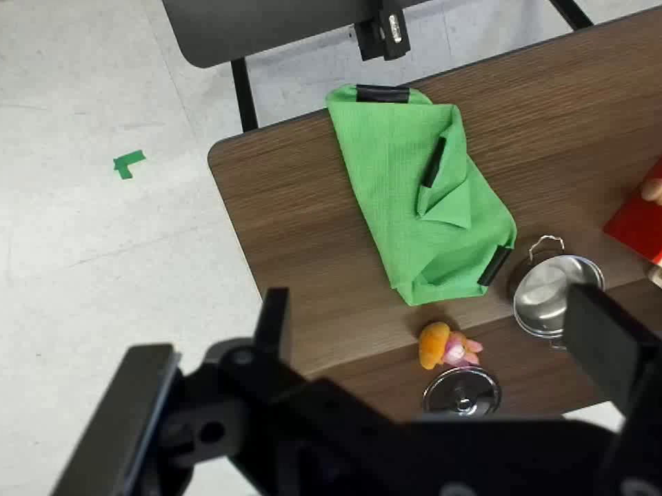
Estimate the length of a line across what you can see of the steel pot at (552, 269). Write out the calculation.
True size ≈ 9.8 cm
Edge pixels: (525, 329), (575, 255)
Size in pixels = sqrt((575 - 525)^2 + (329 - 255)^2) = 89 px
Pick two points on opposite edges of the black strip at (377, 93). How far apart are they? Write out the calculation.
True size ≈ 4.7 cm
Edge pixels: (357, 92), (408, 95)
Size in pixels = sqrt((408 - 357)^2 + (95 - 92)^2) = 51 px
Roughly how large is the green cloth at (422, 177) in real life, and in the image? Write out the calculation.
True size ≈ 21.4 cm
Edge pixels: (393, 103), (469, 296)
Size in pixels = sqrt((469 - 393)^2 + (296 - 103)^2) = 207 px
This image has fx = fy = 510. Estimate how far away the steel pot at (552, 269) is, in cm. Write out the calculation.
Depth = focal length * true size / size in pixels = 510 * 9.8 / 89 = 56.2 cm
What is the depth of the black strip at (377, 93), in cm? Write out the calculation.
Depth = focal length * true size / size in pixels = 510 * 4.7 / 51 = 47.0 cm
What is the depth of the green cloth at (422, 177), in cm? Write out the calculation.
Depth = focal length * true size / size in pixels = 510 * 21.4 / 207 = 52.7 cm
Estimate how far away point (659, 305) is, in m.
0.590
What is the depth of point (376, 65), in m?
1.110
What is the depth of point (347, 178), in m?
0.499
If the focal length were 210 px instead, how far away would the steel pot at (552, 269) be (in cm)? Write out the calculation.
Depth = focal length * true size / size in pixels = 210 * 9.8 / 89 = 23.1 cm
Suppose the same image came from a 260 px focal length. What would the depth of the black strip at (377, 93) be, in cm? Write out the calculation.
Depth = focal length * true size / size in pixels = 260 * 4.7 / 51 = 24.0 cm
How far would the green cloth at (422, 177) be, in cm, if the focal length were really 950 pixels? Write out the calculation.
Depth = focal length * true size / size in pixels = 950 * 21.4 / 207 = 98.2 cm
